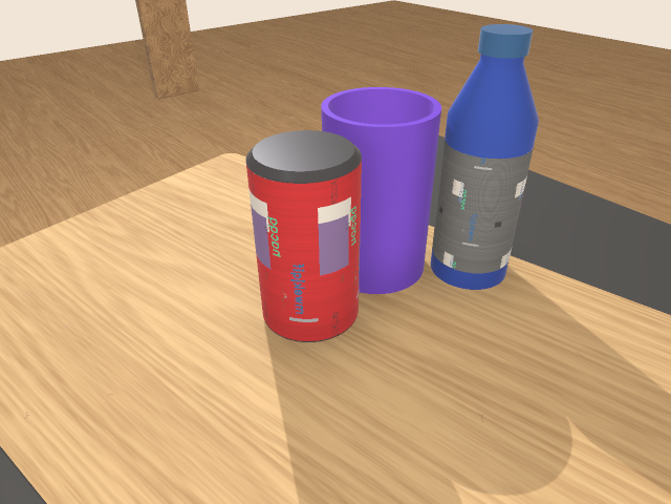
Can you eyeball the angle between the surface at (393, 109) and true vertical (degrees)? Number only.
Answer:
0
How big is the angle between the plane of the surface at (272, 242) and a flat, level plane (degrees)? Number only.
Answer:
90
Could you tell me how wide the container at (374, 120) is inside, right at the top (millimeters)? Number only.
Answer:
69
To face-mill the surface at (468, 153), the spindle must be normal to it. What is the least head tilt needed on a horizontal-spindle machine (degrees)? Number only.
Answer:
1
